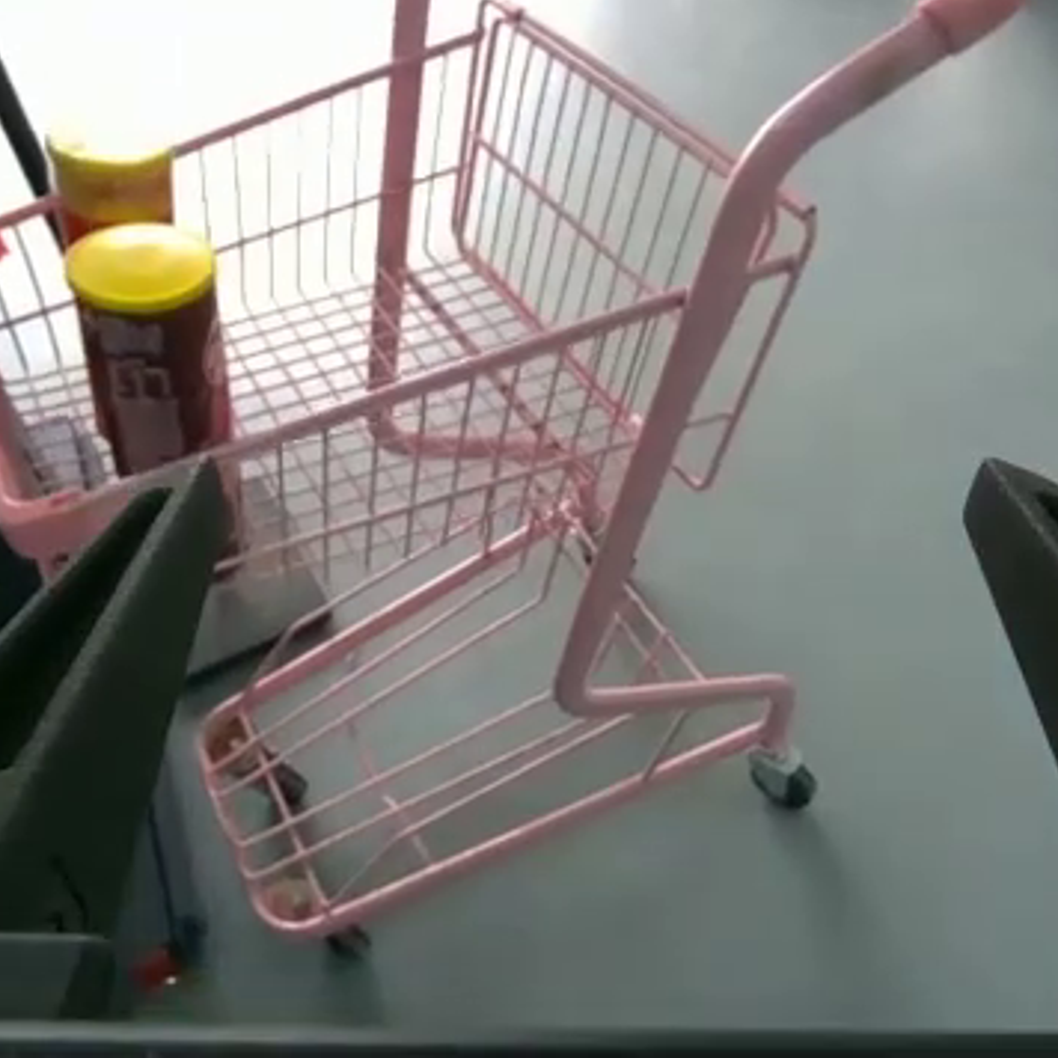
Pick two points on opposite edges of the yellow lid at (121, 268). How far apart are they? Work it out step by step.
Real size ≈ 6.5 cm
Opposite edges: (66, 268), (212, 268)
Size in pixels = 212 - 66 = 146 px
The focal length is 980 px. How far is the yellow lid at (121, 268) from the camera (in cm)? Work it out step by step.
Depth = focal length × real size / size in pixels = 980 × 6.5 / 146 = 43.6 cm
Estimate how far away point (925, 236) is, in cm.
187.3
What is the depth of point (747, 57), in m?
2.480
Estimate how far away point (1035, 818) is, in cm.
114.2
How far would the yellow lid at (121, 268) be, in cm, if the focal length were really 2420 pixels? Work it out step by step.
Depth = focal length × real size / size in pixels = 2420 × 6.5 / 146 = 107.7 cm
